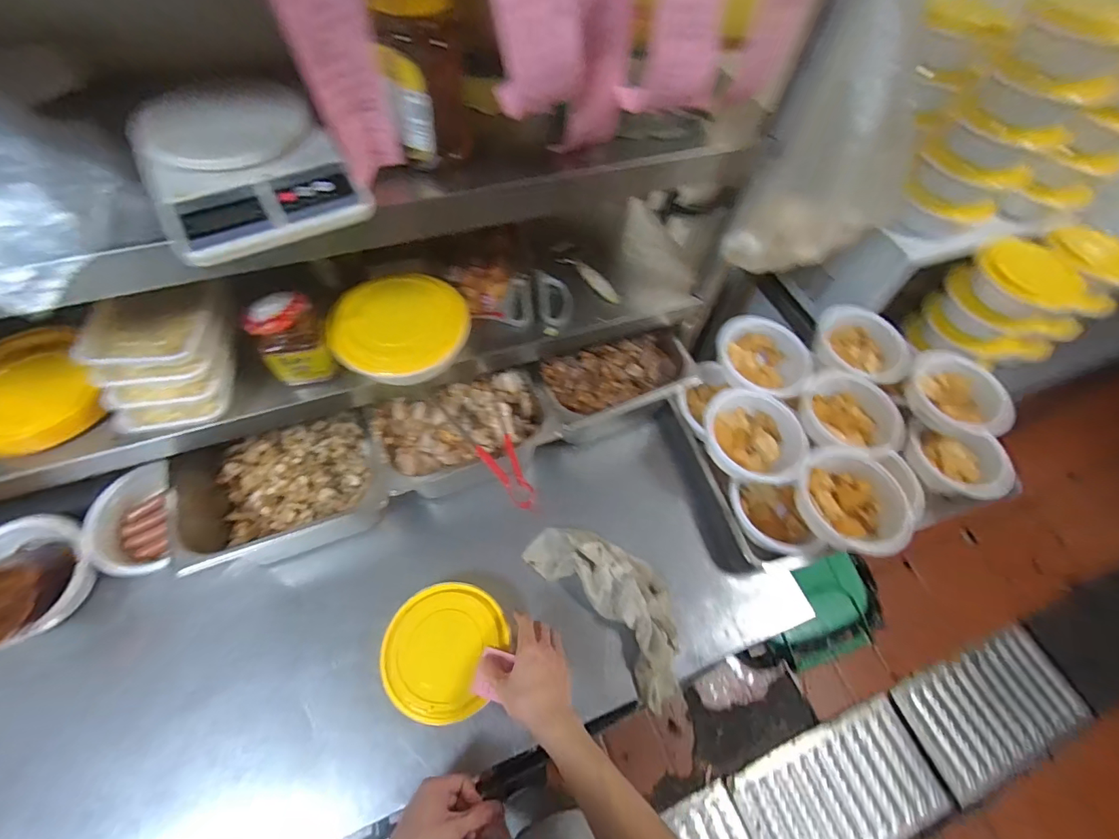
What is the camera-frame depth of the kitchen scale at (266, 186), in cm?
41.5
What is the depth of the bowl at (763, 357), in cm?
88.2
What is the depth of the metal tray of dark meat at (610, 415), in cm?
79.8
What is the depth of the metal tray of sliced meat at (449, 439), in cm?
76.1
